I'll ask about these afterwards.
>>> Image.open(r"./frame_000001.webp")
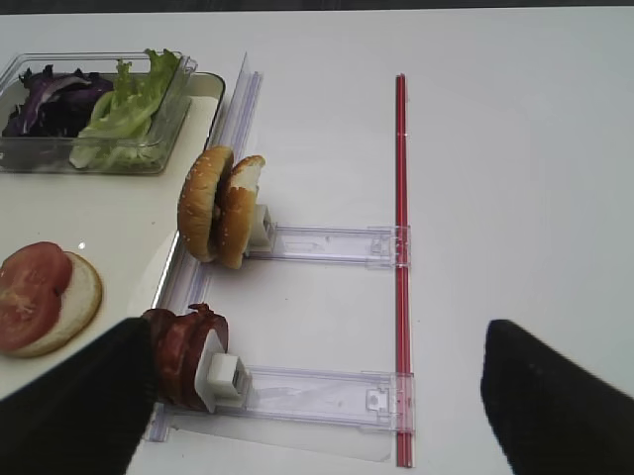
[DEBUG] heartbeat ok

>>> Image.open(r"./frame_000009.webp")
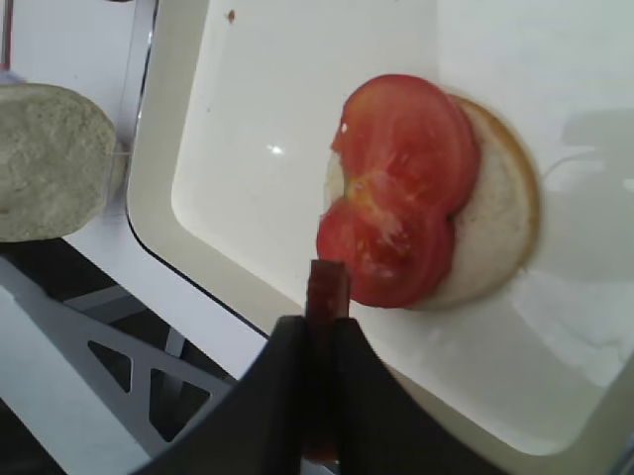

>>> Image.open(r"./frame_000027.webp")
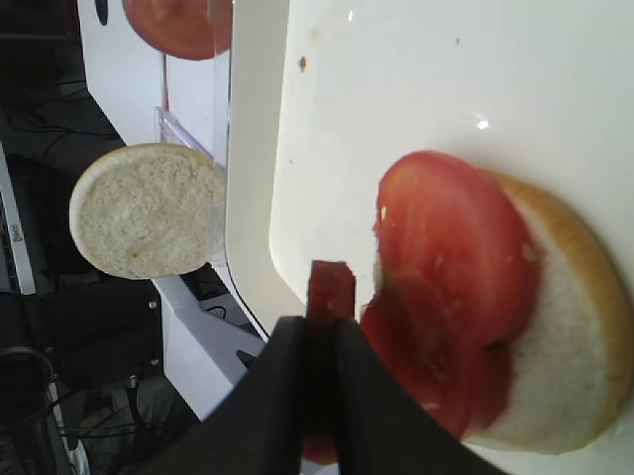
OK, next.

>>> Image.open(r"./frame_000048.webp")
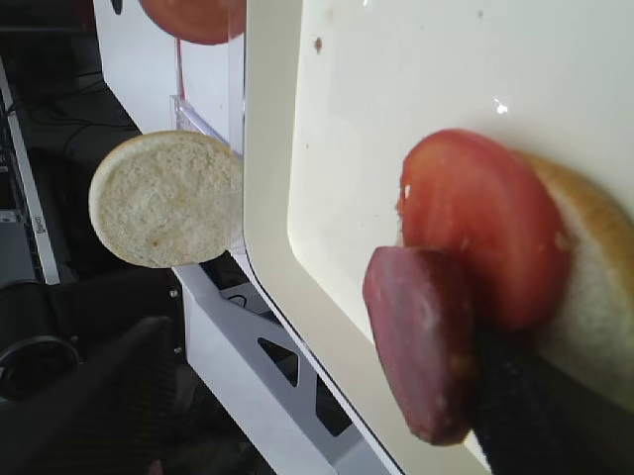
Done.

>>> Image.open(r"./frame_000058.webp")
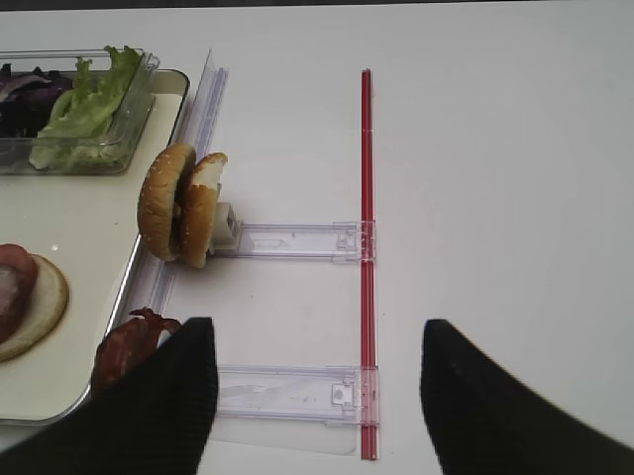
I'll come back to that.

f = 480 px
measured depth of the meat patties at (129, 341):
29 cm
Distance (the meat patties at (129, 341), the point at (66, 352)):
10 cm
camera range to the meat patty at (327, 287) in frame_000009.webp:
12 cm
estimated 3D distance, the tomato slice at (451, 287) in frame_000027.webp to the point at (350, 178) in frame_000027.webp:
8 cm
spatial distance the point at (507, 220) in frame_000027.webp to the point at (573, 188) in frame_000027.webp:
2 cm
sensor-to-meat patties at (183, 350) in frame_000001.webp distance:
30 cm
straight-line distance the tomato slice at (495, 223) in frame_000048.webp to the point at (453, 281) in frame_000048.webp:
2 cm
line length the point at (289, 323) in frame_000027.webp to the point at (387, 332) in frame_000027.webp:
6 cm
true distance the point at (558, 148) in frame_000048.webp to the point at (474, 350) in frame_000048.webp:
6 cm
